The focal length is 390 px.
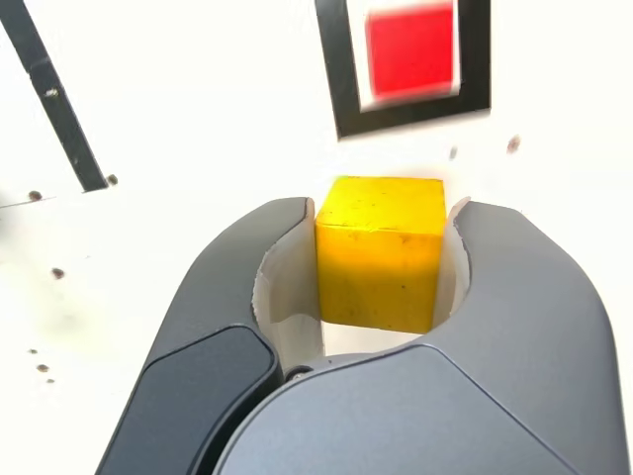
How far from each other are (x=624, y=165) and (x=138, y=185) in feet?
1.084

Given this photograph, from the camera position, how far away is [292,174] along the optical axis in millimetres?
267

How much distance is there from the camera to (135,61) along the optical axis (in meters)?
0.241

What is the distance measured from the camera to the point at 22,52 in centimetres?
24.3

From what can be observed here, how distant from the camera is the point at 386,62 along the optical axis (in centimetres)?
22.9

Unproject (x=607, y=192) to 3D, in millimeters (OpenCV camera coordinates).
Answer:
(199, -31, 258)

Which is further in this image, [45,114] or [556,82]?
[45,114]

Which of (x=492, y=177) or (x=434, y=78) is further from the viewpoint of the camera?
(x=492, y=177)

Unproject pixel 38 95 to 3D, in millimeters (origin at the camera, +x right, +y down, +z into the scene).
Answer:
(-183, -95, 254)

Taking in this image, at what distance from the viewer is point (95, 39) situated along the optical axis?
0.777 feet

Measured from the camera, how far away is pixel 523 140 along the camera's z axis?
0.247 m

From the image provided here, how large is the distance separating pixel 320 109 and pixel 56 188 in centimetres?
20.3

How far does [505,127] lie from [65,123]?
0.292 m

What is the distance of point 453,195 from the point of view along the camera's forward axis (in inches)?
10.46

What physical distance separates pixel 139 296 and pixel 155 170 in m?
0.113

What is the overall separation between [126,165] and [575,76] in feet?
0.970

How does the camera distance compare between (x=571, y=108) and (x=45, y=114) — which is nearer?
(x=571, y=108)

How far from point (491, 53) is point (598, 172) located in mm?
109

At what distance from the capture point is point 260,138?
25.7cm

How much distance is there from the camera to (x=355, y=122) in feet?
0.817

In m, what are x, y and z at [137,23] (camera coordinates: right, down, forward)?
(-0.106, -0.130, 0.232)
